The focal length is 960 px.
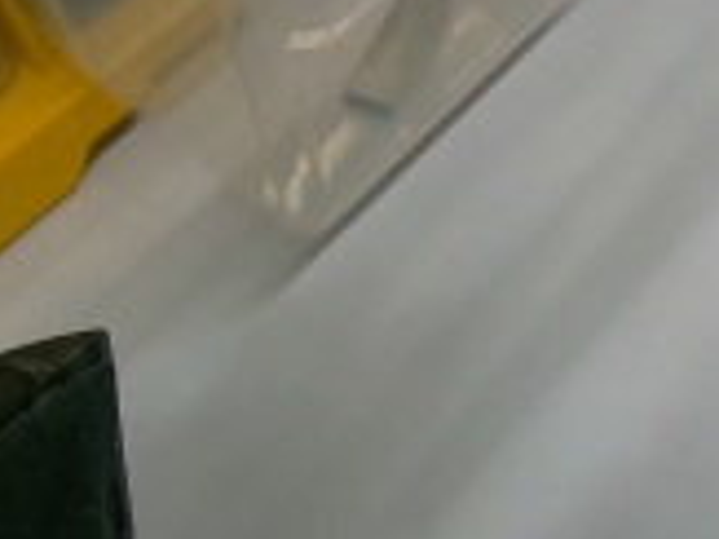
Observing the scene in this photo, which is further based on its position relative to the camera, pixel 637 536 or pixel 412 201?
pixel 412 201

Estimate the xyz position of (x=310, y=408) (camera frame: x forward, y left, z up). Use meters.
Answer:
(0.210, 0.010, -0.030)

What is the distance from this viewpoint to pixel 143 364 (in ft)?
0.723

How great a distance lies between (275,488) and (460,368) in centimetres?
4.7

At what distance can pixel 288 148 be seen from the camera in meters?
0.193

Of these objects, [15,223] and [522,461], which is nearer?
[522,461]

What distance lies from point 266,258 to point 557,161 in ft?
0.244

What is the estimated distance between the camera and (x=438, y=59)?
0.228 meters

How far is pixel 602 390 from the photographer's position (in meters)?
0.204

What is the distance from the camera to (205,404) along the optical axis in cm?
21.4

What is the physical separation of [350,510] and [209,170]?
0.306 feet

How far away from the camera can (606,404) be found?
20.2 cm

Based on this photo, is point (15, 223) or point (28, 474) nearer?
point (28, 474)

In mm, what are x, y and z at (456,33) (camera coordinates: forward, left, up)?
(228, -24, 55)

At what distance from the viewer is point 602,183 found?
0.757ft

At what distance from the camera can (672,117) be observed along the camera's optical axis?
238 mm

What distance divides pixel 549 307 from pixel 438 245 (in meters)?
0.030

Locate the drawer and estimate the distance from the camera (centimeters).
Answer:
(399, 15), 20.8 centimeters
